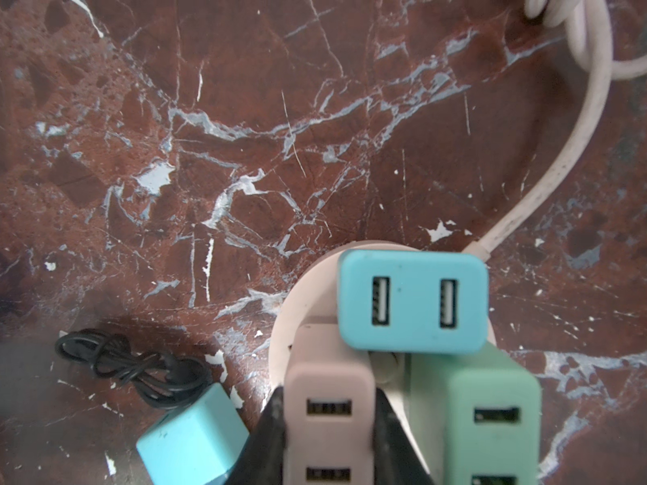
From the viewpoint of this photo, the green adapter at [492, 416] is 7.5 centimetres away.
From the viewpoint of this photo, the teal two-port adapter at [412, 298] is 7.4 centimetres away.
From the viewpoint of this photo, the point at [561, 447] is 14.6 centimetres away.
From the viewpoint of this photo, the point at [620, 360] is 14.3 centimetres away.
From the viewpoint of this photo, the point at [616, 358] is 14.3 centimetres away.
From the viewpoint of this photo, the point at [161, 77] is 15.1 centimetres away.
